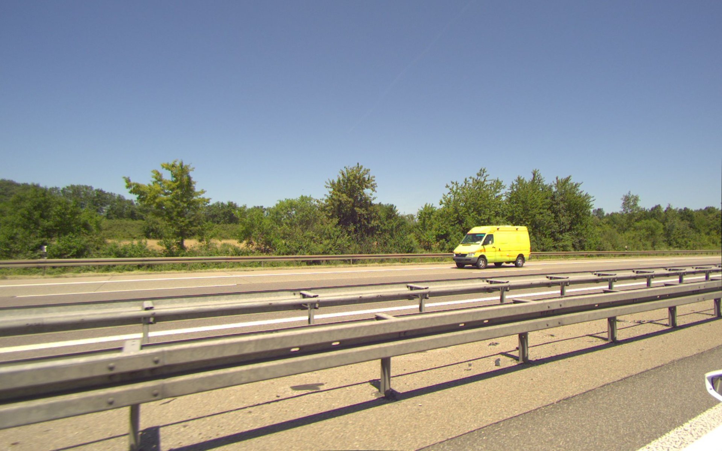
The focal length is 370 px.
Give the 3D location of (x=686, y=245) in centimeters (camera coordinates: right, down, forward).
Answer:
(4506, 236, 5168)

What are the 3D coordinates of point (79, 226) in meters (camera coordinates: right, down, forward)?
(-15.77, -0.10, 20.57)

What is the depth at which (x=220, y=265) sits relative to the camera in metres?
22.4

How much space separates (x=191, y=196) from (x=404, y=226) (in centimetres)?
1661

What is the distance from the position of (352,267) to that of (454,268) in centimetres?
563

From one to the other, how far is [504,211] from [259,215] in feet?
93.9

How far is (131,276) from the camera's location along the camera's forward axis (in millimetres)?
15606

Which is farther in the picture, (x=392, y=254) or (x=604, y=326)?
(x=392, y=254)

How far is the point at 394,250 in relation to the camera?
2647 centimetres

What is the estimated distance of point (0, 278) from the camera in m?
8.20

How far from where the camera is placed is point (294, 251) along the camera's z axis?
1005 inches

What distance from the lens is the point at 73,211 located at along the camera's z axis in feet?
66.0

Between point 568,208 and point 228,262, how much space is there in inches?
1512

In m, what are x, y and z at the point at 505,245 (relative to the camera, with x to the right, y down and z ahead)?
(8.99, 1.05, 23.41)

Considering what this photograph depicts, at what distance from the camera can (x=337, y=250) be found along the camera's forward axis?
88.4 ft

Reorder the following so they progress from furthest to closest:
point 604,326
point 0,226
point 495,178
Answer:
point 495,178 > point 0,226 > point 604,326

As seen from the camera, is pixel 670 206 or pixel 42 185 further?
pixel 670 206

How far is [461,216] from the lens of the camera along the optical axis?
1376 inches

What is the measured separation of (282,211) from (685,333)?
78.2ft

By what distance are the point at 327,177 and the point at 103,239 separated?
15.8 m

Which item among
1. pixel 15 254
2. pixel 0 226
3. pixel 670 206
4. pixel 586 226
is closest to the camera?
pixel 15 254

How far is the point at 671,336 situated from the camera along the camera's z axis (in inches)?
217

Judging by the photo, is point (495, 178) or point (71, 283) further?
point (495, 178)
